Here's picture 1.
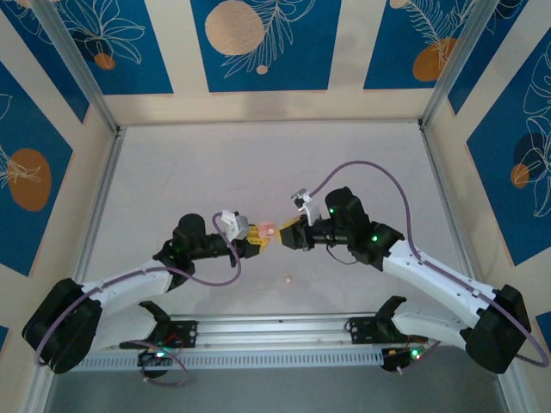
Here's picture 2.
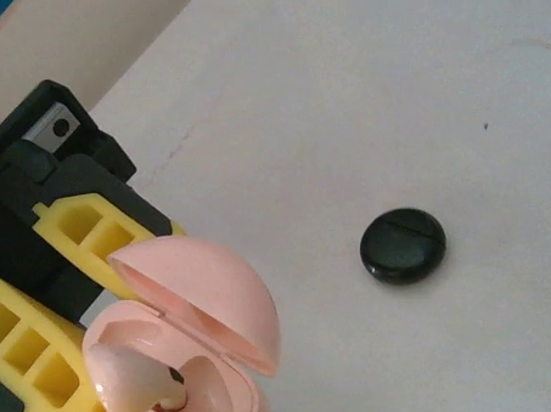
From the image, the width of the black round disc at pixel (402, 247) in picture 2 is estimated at 4.8 cm.
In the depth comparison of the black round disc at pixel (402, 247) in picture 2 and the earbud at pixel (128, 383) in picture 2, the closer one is the earbud.
